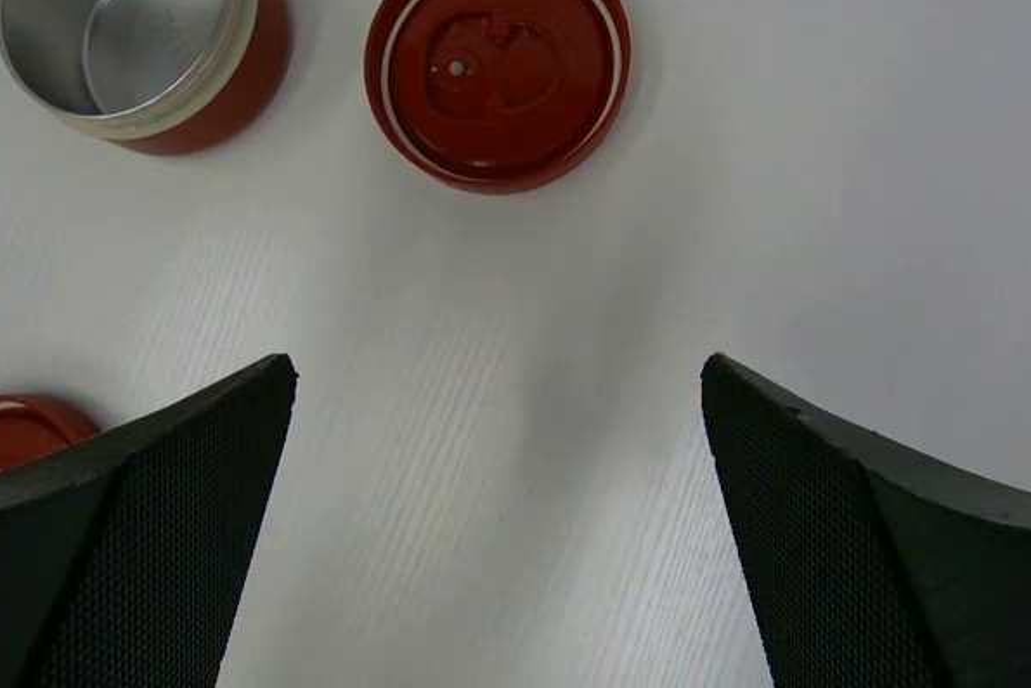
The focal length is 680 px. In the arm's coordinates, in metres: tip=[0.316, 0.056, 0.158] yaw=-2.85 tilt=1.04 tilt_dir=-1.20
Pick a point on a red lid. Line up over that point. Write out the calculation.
Red lid: pixel (496, 64)
Where the gripper would land: (544, 379)
Offset right in the image ~ -0.020 m
Offset up in the image ~ 0.140 m
Image right, in the arm's axes = (cos(yaw), sin(yaw)) = (cos(-2.85), sin(-2.85)) = (-0.958, -0.287)
Image up, in the arm's axes = (-sin(yaw), cos(yaw)) = (0.287, -0.958)
Move = offset right * image right + offset up * image up = -0.020 * (-0.958, -0.287) + 0.140 * (0.287, -0.958) = (0.059, -0.128) m
New position = tip + move = (0.316, 0.056) + (0.059, -0.128) = (0.375, -0.072) m
Length of the move = sqrt(0.059**2 + (-0.128)**2) = 0.141 m
Lined up before moving (within 0.02 m)? 0.141 >= 0.02, so no
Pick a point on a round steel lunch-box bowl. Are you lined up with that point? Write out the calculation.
Round steel lunch-box bowl: pixel (146, 19)
Where the gripper would land: (544, 379)
Offset right in the image ~ -0.196 m
Offset up in the image ~ 0.176 m
Image right, in the arm's axes = (cos(yaw), sin(yaw)) = (cos(-2.85), sin(-2.85)) = (-0.958, -0.287)
Image up, in the arm's axes = (-sin(yaw), cos(yaw)) = (0.287, -0.958)
Move = offset right * image right + offset up * image up = -0.196 * (-0.958, -0.287) + 0.176 * (0.287, -0.958) = (0.238, -0.112) m
New position = tip + move = (0.316, 0.056) + (0.238, -0.112) = (0.554, -0.056) m
Length of the move = sqrt(0.238**2 + (-0.112)**2) = 0.263 m
Lined up (within 0.02 m)? 0.263 >= 0.02, so no
